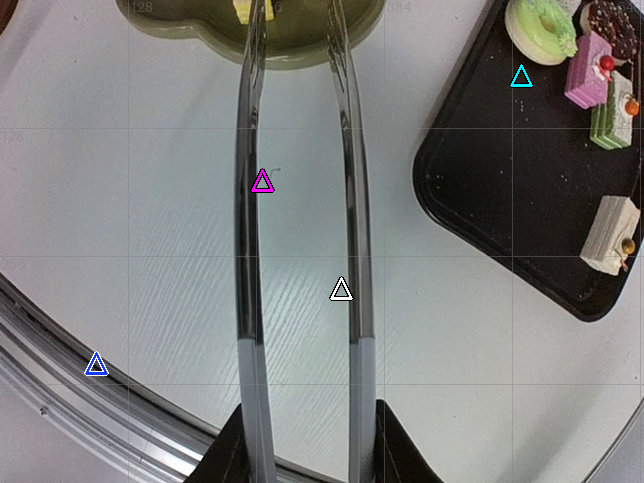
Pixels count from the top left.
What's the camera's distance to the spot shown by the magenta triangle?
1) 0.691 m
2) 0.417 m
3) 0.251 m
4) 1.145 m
3
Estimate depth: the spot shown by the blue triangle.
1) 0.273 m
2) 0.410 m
1
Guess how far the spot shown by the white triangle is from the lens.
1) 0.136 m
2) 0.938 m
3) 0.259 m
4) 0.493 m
3
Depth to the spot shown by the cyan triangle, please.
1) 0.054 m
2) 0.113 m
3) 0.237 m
3
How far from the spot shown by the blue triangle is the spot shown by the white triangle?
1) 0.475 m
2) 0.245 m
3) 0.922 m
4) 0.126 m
2
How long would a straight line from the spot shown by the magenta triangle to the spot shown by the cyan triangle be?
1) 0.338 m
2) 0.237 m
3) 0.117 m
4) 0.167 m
2
